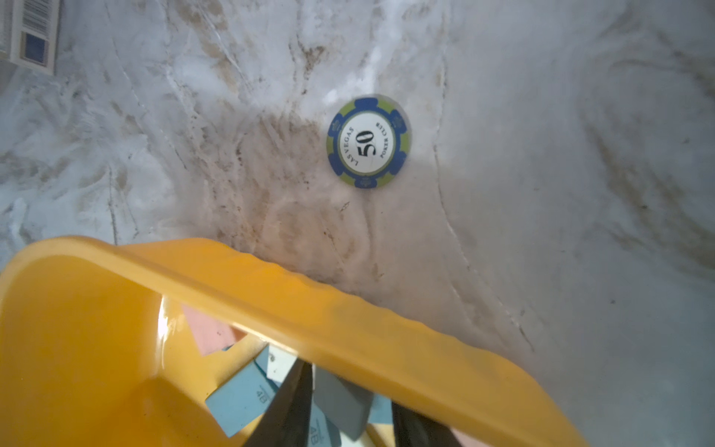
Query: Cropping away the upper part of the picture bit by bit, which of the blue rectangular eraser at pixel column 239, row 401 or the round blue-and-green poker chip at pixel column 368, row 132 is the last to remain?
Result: The blue rectangular eraser.
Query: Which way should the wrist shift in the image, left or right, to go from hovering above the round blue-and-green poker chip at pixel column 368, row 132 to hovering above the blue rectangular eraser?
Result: Left.
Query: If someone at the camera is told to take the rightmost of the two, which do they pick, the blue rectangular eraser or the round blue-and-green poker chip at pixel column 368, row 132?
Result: The round blue-and-green poker chip.
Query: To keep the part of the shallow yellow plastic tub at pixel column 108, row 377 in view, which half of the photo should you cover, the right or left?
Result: Right.
